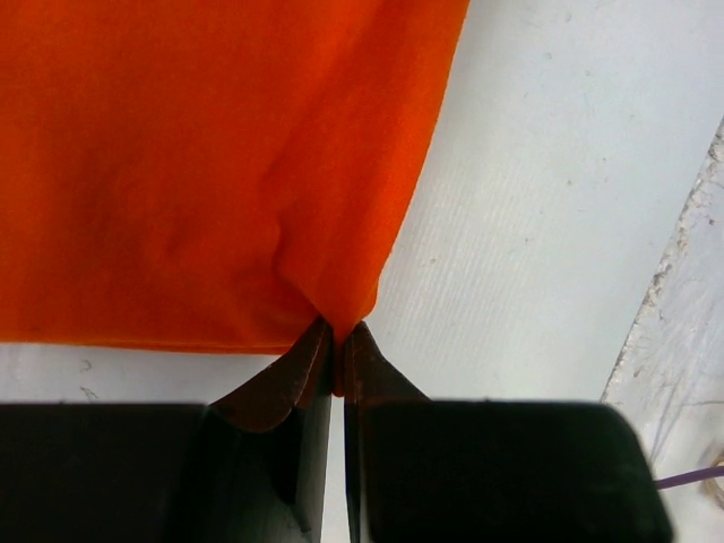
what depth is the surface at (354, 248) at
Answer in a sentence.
The depth of the surface at (354, 248) is 14.1 cm.
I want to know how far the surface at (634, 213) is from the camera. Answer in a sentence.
The distance from the camera to the surface at (634, 213) is 24.4 cm.
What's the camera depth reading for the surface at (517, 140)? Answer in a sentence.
From the lens, the surface at (517, 140) is about 19.1 cm away.
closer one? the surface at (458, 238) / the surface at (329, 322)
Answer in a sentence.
Of the surface at (458, 238) and the surface at (329, 322), the lower depth value goes to the surface at (329, 322).
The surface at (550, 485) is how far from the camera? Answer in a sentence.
In camera coordinates, the surface at (550, 485) has a depth of 3.1 cm.
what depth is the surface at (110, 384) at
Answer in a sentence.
Seen from the camera, the surface at (110, 384) lies at a depth of 14.5 cm.
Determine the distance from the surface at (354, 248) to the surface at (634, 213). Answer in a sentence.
Taking depth into account, the surface at (354, 248) and the surface at (634, 213) are 18.8 cm apart.
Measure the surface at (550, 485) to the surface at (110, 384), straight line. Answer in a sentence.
The direct distance between the surface at (550, 485) and the surface at (110, 384) works out to 15.0 cm.
